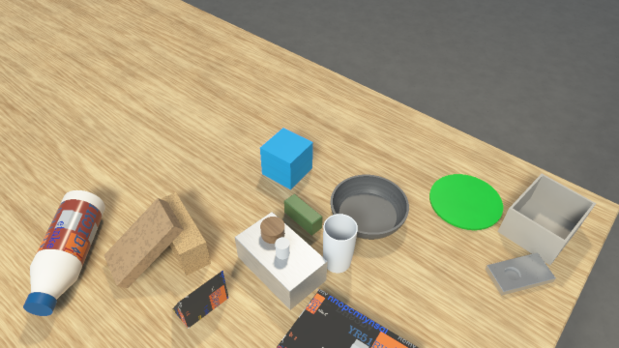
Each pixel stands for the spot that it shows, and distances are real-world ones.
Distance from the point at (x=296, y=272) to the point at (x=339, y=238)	8.2 centimeters
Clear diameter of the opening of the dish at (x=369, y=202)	9.8 centimeters
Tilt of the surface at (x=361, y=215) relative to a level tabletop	0°
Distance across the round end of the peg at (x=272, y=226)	2.9 centimeters
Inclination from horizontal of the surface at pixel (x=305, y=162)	90°
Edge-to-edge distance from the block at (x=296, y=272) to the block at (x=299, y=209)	3.2 centimeters
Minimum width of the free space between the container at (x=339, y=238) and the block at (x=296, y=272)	1.0 centimeters
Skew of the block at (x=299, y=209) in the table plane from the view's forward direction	45°
